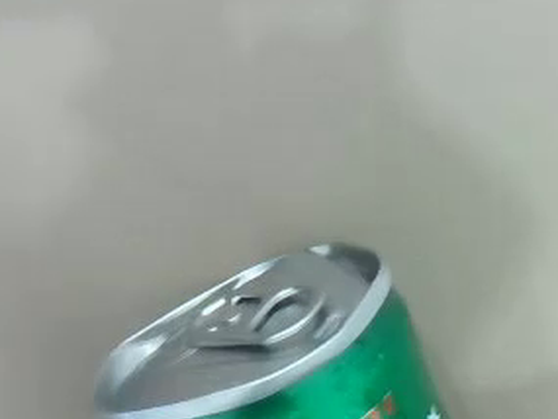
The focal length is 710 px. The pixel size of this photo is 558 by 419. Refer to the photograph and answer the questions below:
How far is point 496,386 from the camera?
0.141 metres

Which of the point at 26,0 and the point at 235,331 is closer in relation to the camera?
the point at 235,331

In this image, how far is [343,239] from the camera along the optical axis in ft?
0.437

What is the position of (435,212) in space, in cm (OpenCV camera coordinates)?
(3.0, 0.0, 13.3)

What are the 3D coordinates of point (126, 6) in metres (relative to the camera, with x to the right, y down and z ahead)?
(-0.028, -0.036, 0.123)

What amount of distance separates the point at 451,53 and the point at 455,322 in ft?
0.173

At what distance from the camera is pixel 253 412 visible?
0.091 meters

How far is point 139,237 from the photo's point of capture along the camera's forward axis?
131 mm

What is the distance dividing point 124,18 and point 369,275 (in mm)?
64

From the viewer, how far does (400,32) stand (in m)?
0.126

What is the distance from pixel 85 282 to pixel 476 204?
0.076 meters

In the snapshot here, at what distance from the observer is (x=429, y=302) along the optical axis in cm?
13.6

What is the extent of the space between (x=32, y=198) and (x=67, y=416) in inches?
1.76

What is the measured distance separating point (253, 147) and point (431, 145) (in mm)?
33

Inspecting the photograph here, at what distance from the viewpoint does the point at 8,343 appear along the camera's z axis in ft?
0.441

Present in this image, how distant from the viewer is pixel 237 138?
0.129 meters

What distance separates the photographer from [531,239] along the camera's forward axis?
0.135 metres

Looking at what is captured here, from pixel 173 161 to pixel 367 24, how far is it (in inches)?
1.68

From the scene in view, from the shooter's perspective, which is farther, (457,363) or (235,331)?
(457,363)

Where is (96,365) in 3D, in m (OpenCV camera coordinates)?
(-0.037, 0.030, 0.136)
